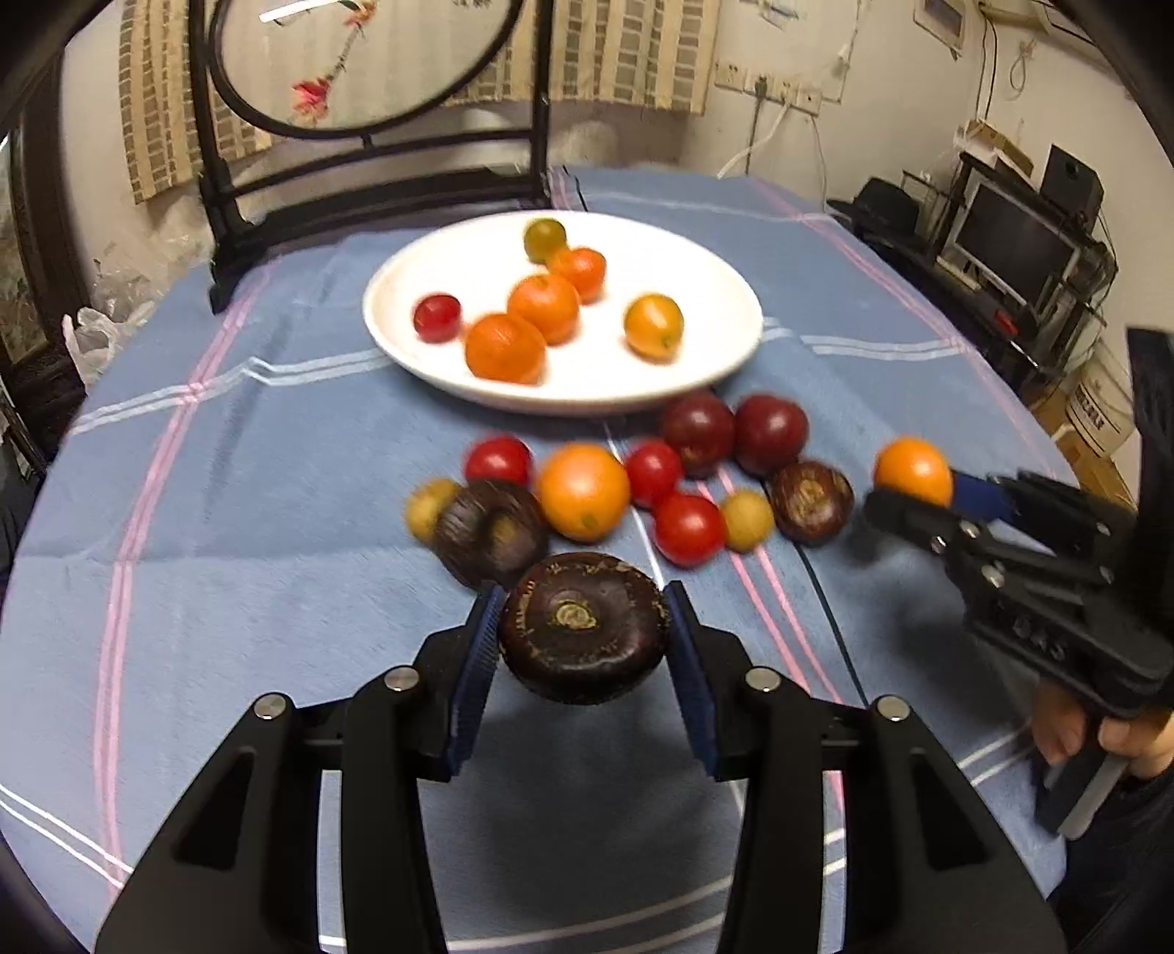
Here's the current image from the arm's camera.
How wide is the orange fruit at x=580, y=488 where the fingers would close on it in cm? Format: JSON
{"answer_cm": 3.8}

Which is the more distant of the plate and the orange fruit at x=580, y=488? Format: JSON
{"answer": "plate"}

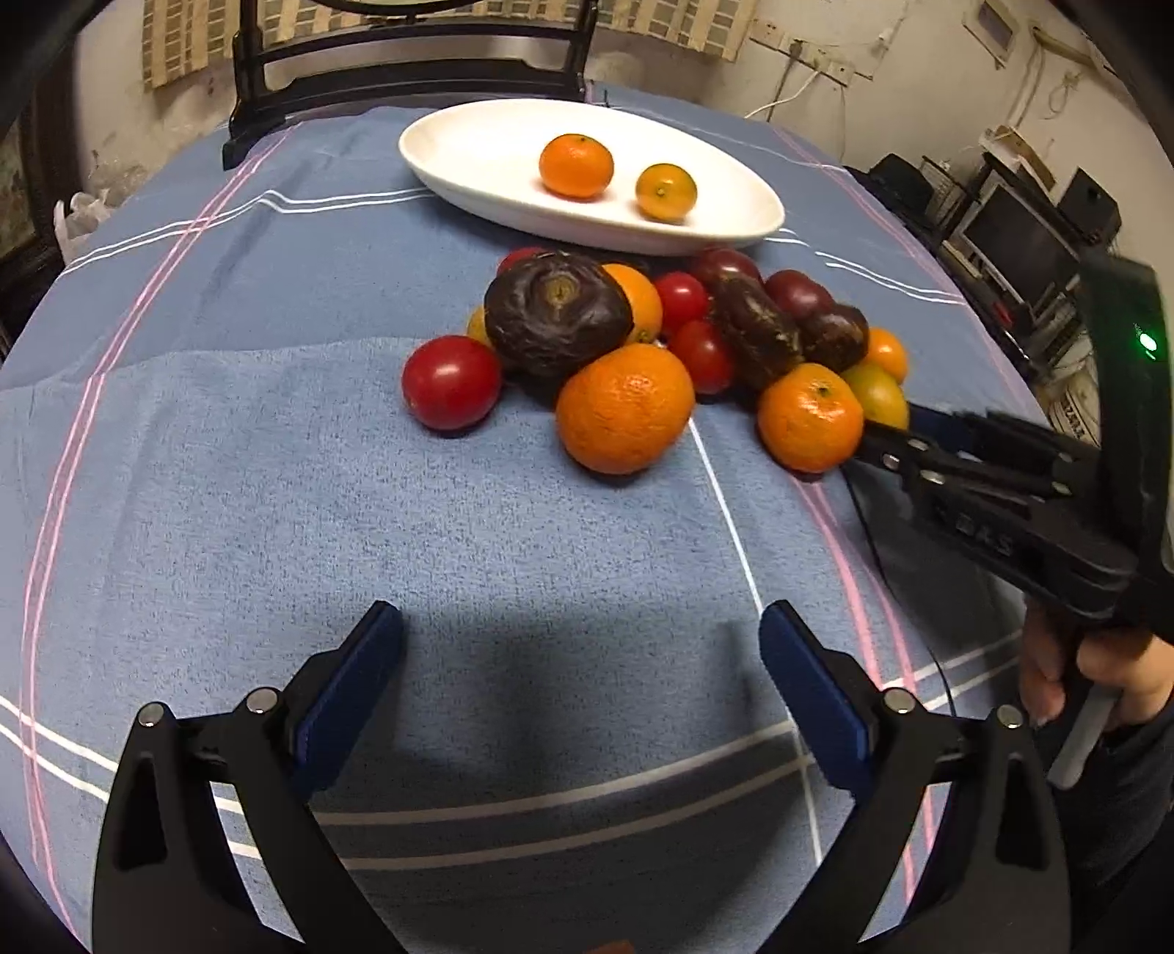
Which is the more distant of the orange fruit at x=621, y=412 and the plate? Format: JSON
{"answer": "plate"}

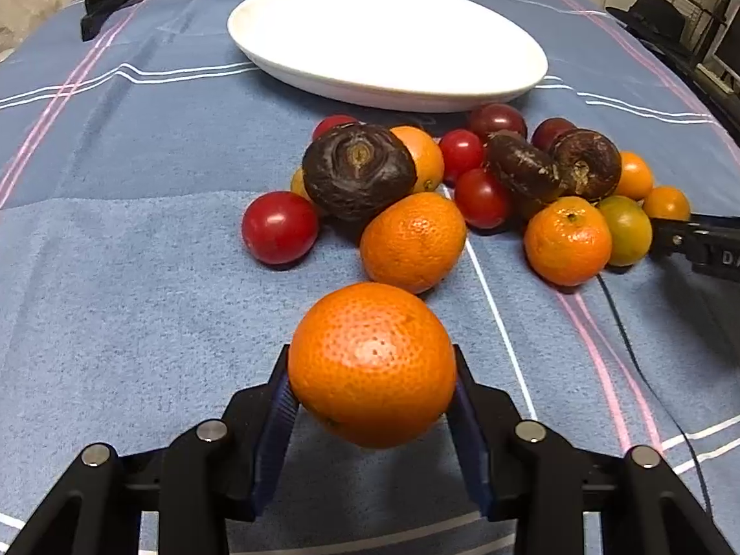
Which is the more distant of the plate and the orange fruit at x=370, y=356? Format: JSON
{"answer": "plate"}

